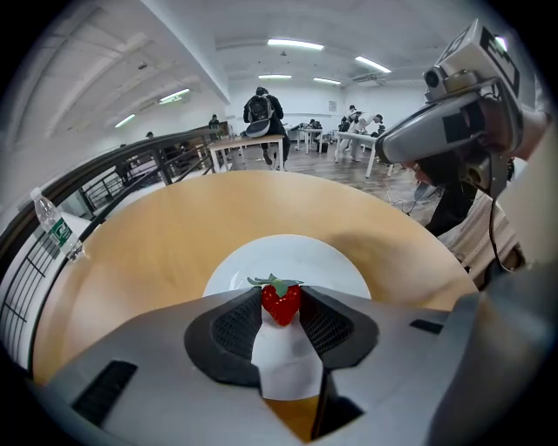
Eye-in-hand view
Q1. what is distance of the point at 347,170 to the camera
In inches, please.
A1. 104.4

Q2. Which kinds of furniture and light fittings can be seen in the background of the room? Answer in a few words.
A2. Tables and ceiling lights

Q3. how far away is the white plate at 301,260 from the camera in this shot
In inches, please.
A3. 5.6

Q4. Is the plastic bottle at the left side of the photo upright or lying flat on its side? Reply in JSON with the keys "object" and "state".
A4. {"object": "plastic bottle", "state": "upright"}

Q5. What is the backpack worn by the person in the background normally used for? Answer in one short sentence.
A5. It is used for carrying belongings on a person's back.

